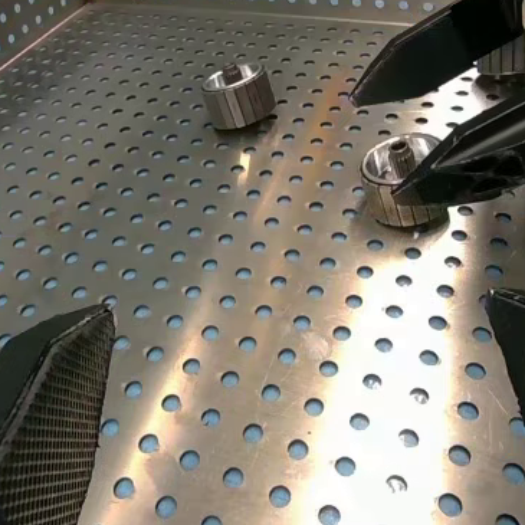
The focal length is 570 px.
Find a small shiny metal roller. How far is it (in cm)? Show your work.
Position in the image: (238, 91)
Edges: (205, 105), (270, 84)
Apparent span = sqrt((270 - 205)^2 + (105 - 84)^2) = 68 px
True span ≈ 3.4 cm
Depth = focal length * true span / apparent span = 570 * 3.4 / 68 = 28.5 cm
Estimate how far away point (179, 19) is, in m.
0.39
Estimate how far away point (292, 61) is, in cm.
33.0
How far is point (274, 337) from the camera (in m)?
0.20
